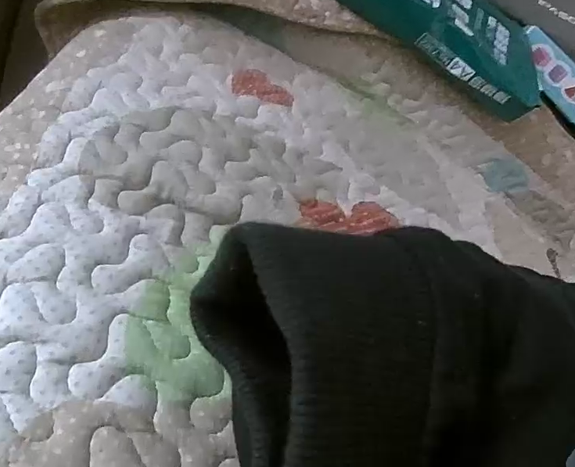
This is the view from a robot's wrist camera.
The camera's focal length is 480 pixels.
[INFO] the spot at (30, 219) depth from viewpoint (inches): 7
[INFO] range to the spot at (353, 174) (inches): 12
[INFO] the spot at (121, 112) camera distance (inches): 9
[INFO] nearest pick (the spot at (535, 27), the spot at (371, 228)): spot at (371, 228)
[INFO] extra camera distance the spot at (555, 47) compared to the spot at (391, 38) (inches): 3
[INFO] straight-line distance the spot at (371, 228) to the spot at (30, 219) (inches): 7
